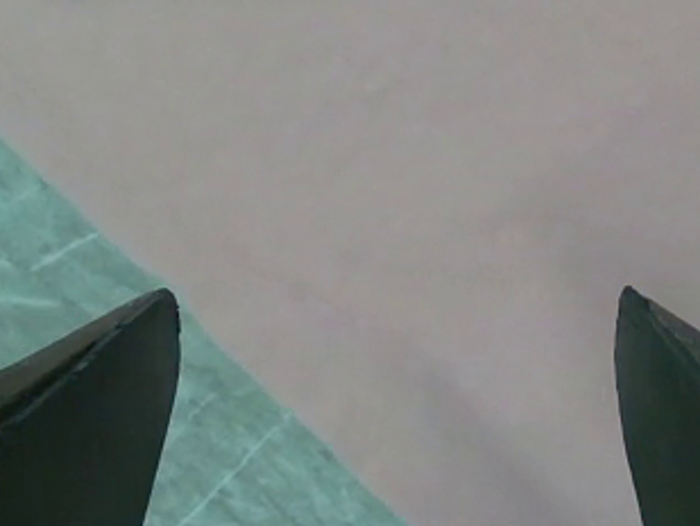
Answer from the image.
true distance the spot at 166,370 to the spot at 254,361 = 5.8 in
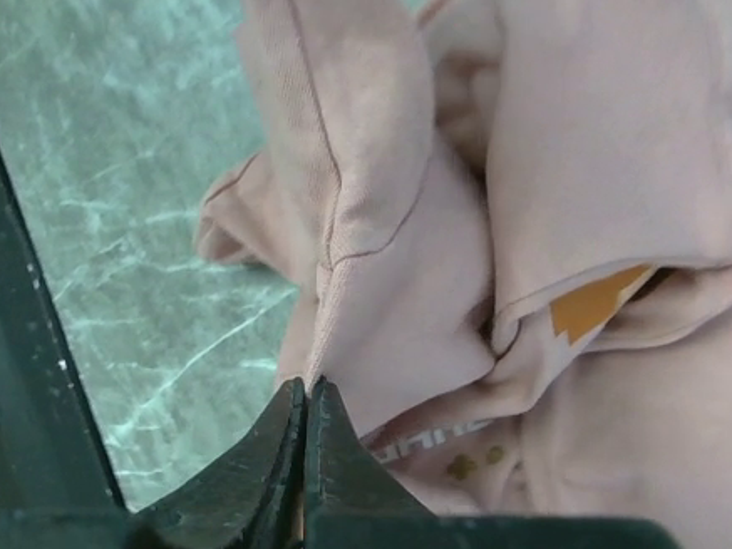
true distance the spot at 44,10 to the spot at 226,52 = 5.4 in
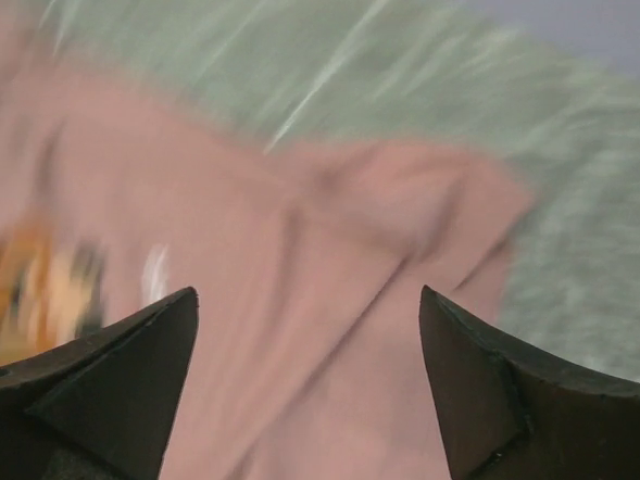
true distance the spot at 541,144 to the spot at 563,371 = 11.6 in
